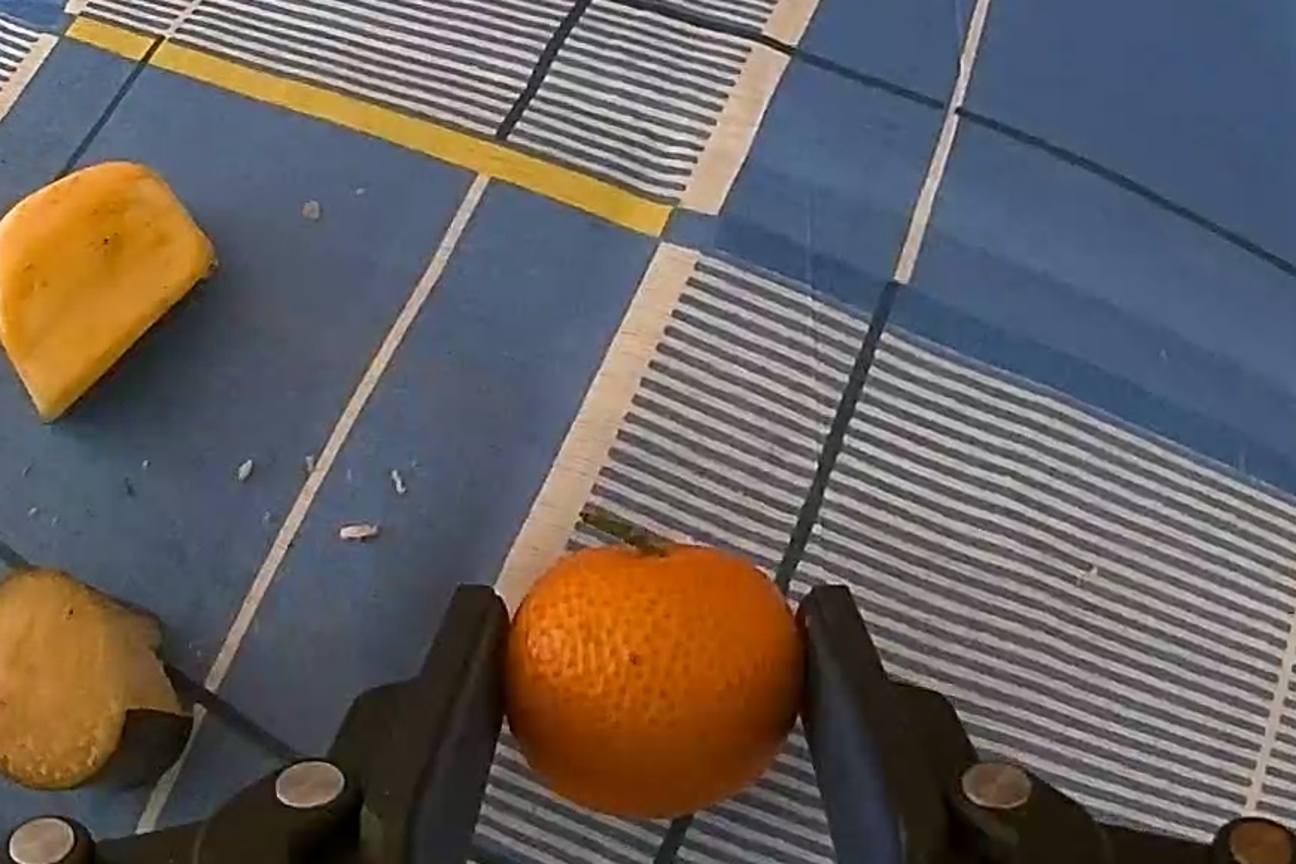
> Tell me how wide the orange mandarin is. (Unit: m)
roughly 0.036 metres
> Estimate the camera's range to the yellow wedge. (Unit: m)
roughly 0.135 metres
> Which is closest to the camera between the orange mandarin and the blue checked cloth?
the orange mandarin
